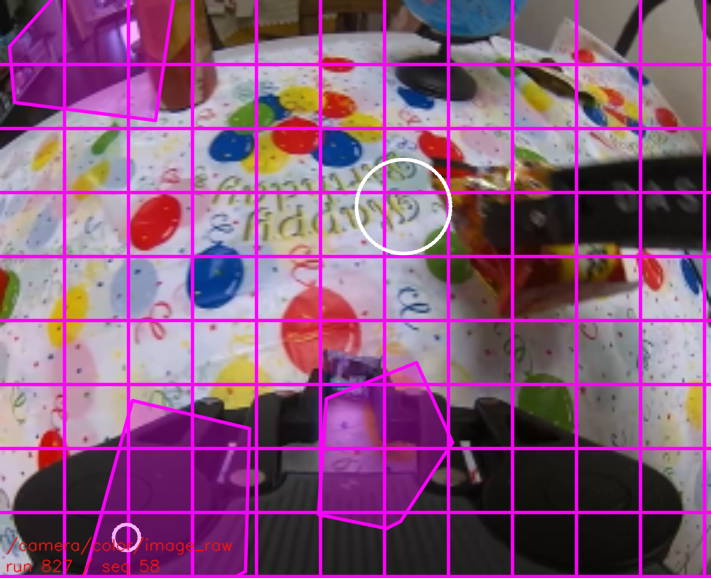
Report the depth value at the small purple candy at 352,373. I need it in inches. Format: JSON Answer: {"answer_in": 6}
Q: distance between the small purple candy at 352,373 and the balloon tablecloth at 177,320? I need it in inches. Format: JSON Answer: {"answer_in": 4}
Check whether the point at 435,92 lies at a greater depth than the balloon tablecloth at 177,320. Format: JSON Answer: {"answer": true}
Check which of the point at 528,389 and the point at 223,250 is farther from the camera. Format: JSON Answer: {"answer": "point at 223,250"}
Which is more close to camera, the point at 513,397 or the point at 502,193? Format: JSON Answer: {"answer": "point at 502,193"}
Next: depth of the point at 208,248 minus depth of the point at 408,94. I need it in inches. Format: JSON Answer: {"answer_in": -4}
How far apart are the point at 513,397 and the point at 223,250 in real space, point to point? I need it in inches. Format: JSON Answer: {"answer_in": 8}
